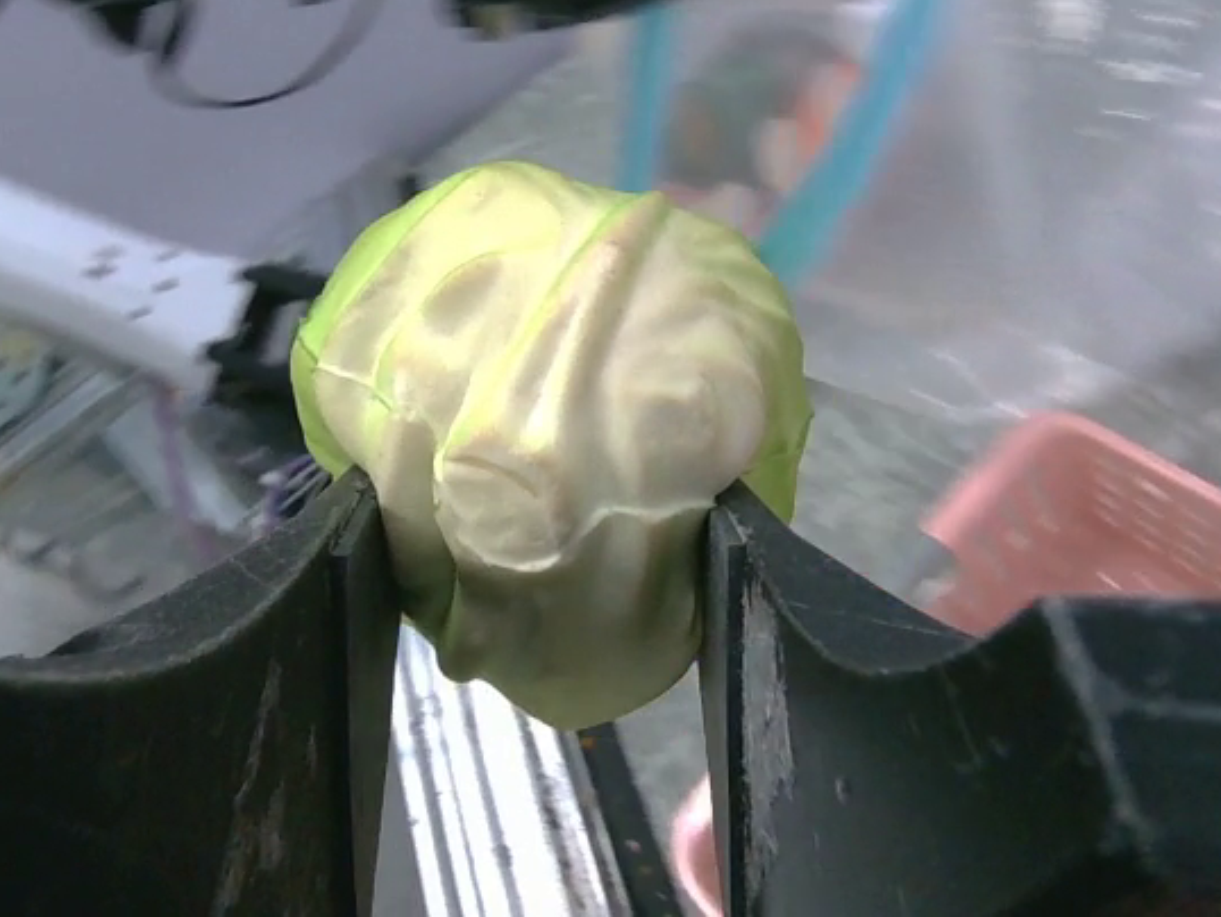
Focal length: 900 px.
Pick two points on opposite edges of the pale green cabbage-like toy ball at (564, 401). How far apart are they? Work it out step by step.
Physical size ≈ 7.7 cm
Edges: (438, 185), (701, 634)
Size in the image = √((701 − 438)² + (634 − 185)²) = 520 px
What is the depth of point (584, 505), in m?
0.111
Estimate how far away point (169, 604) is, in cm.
8.1
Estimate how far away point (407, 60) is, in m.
0.705
